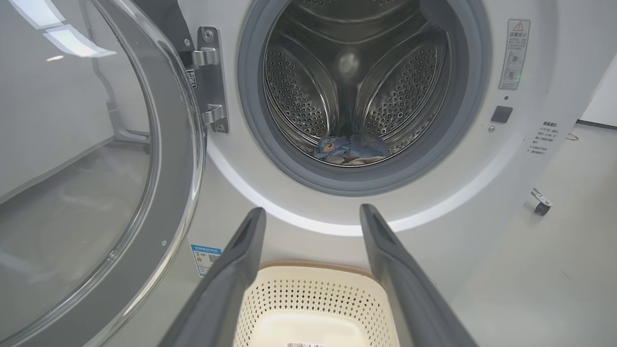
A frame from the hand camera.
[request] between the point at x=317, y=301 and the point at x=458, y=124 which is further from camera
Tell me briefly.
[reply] The point at x=317, y=301, by depth.
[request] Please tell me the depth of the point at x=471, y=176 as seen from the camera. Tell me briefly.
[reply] Looks like 38 cm.
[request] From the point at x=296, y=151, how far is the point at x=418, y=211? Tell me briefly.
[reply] Roughly 24 cm in a straight line.
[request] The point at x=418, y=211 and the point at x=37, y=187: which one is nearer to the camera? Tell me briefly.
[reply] Going with the point at x=37, y=187.
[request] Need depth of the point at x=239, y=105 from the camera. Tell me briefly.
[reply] Maybe 36 cm.
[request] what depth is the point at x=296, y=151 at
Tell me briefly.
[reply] Roughly 41 cm from the viewpoint.
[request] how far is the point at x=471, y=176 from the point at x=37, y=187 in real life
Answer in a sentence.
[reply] They're about 51 cm apart.
